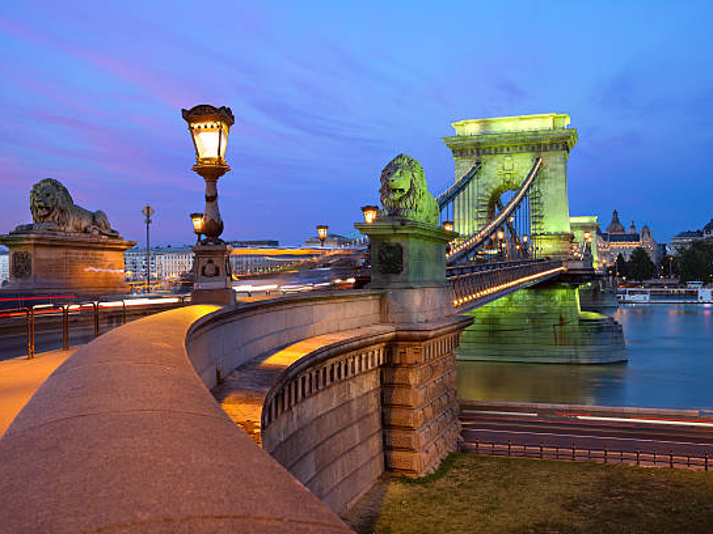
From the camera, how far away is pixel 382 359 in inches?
518

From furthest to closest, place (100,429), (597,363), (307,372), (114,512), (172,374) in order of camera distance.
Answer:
(597,363) → (307,372) → (172,374) → (100,429) → (114,512)

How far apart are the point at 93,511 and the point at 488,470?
654 inches

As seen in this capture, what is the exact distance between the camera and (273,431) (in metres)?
7.39

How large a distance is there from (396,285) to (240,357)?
21.0 feet

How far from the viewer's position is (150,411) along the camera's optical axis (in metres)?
2.05

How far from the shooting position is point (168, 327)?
4.91m

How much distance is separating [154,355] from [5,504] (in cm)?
198

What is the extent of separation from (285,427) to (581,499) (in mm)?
11432

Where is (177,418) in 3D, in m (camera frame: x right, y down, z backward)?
(-0.55, 0.47, -2.01)

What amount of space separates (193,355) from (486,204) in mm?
50653

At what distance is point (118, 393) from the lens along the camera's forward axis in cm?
230

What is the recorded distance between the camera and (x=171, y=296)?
47.3ft

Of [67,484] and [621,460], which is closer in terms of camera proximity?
[67,484]

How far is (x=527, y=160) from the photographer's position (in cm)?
5482

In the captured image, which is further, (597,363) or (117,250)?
(597,363)

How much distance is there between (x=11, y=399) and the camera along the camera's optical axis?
18.0 feet

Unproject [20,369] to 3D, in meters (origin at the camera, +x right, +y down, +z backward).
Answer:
(-3.79, 1.16, -7.35)

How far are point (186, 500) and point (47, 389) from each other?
1.48 m

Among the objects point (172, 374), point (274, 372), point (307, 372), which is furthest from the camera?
point (307, 372)

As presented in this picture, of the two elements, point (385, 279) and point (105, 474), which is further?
point (385, 279)

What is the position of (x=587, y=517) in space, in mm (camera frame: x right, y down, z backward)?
(5293, 5746, -15198)

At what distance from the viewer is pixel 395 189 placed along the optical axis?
14092 mm
